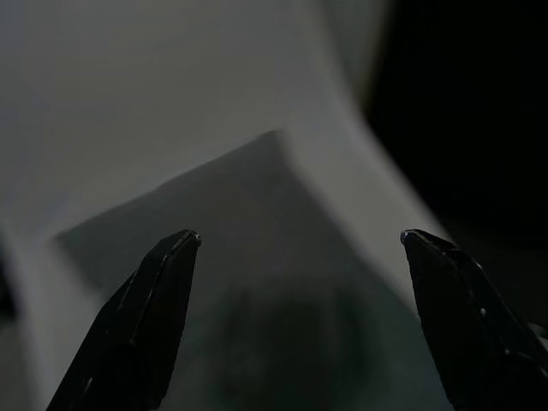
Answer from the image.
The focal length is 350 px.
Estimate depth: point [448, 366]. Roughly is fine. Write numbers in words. Eight centimetres
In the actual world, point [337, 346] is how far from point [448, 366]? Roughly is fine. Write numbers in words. Twenty-two centimetres
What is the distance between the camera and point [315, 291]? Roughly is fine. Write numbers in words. Thirty-two centimetres
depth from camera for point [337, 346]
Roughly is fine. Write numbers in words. Twenty-nine centimetres
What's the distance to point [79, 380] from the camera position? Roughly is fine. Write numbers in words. Six centimetres
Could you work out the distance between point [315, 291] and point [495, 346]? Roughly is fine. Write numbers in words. Twenty-five centimetres
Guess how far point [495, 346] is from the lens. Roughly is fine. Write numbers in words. Seven centimetres
